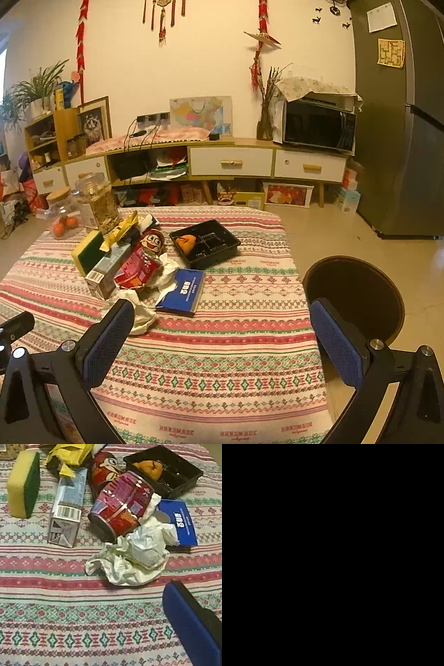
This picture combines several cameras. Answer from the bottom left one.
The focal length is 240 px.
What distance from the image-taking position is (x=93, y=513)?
0.296 metres

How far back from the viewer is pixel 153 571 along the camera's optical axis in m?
0.279

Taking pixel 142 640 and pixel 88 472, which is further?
pixel 88 472

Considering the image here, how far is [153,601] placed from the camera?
280 millimetres

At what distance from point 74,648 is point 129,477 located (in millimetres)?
212

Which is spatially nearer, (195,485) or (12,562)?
(12,562)

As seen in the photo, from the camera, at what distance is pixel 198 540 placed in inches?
13.87

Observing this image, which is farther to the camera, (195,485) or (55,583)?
(195,485)

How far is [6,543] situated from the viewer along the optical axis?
0.288 m

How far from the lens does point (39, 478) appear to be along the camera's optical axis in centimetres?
34.3

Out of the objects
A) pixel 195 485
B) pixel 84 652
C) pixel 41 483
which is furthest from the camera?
pixel 195 485

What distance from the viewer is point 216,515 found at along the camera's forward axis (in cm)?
39.2

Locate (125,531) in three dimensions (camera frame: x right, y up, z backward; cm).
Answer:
(1.8, 2.9, -30.2)

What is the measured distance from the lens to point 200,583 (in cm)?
30.4

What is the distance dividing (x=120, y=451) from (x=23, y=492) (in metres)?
0.269

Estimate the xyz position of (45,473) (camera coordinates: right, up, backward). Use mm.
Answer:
(-109, 138, -384)

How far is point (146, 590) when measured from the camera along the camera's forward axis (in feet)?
0.943

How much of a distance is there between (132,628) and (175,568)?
0.104 metres

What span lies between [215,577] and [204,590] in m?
0.032

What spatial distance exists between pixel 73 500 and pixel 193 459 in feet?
1.148

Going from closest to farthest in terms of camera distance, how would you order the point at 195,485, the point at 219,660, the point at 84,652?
the point at 219,660
the point at 84,652
the point at 195,485

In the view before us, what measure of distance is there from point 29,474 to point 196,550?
0.255 metres

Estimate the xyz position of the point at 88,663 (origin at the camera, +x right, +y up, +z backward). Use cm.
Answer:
(-1.7, -10.8, -22.4)
